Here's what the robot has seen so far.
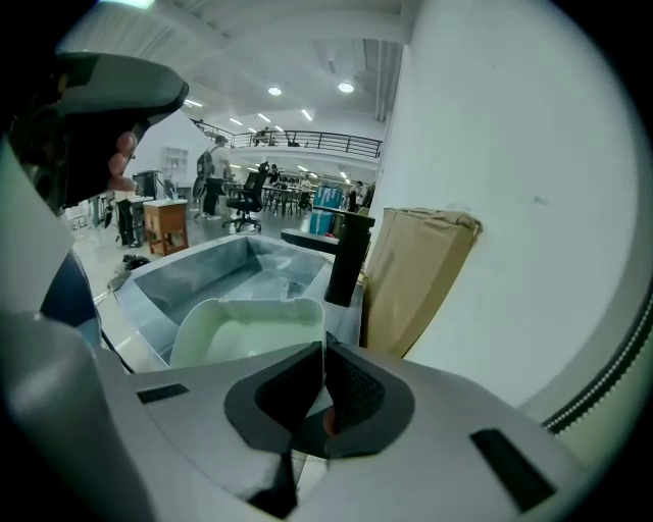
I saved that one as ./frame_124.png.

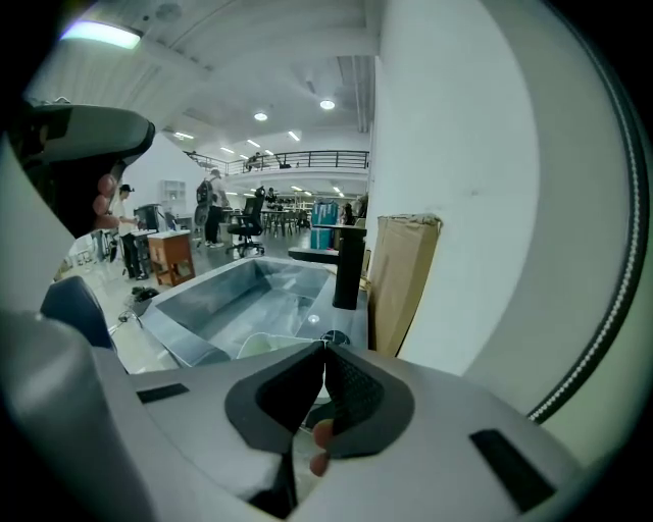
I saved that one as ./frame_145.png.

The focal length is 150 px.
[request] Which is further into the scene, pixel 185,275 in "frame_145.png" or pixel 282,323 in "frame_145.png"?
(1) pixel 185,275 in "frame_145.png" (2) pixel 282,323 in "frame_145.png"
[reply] 1
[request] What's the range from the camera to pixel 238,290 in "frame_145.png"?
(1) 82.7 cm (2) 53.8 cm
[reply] 2
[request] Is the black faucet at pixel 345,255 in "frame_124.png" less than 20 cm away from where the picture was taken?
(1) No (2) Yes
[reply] 1
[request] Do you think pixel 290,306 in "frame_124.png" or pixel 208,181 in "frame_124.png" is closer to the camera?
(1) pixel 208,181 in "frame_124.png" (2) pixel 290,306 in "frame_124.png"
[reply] 2
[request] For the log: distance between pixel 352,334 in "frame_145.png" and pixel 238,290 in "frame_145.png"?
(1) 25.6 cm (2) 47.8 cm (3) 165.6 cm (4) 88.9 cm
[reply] 2
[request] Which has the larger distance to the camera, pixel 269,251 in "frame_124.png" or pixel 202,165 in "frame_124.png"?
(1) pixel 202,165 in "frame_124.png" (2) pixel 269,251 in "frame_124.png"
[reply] 1
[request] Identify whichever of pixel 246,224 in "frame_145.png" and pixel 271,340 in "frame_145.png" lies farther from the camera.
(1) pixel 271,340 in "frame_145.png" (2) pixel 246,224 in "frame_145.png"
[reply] 2
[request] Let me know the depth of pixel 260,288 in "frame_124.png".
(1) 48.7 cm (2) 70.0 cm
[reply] 1
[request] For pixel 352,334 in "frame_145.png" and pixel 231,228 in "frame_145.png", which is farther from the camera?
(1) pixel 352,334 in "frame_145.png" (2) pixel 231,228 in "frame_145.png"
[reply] 2
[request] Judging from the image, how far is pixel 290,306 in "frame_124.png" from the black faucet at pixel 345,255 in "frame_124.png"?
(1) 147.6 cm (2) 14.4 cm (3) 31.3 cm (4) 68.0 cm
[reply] 2
